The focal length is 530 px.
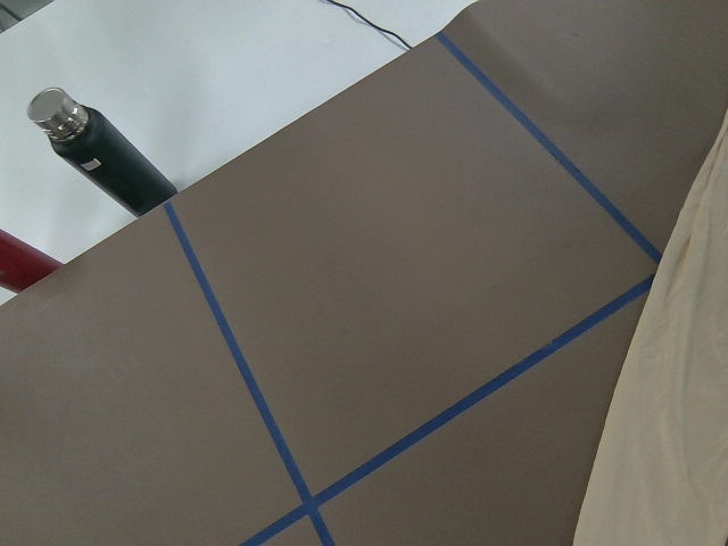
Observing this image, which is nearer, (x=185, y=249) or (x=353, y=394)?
(x=353, y=394)

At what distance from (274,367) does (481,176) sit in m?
0.302

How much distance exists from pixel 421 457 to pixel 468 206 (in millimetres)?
263

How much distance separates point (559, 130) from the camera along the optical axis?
58.0cm

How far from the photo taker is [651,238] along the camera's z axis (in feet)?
1.695

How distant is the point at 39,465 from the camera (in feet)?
1.828

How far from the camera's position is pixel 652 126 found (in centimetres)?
55.9

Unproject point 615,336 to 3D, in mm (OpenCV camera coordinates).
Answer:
(233, 56, 490)

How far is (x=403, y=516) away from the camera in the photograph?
1.537ft

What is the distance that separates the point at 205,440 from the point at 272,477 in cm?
8.1

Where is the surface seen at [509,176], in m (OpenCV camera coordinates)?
(0.156, -0.107, 0.572)

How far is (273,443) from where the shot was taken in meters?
0.517

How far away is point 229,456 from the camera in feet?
1.706

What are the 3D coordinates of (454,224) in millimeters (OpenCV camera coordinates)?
(96, -55, 565)

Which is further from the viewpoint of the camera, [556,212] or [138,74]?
[138,74]

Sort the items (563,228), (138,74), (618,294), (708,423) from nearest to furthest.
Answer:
(708,423) → (618,294) → (563,228) → (138,74)

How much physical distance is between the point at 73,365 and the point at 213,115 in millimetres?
436

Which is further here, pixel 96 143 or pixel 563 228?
pixel 96 143

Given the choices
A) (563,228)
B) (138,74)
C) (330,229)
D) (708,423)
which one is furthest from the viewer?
(138,74)

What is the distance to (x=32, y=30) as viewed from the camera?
3.322 feet

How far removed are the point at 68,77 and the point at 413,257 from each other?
2.514ft

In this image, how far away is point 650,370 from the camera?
1.545 feet

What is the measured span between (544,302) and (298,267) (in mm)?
259
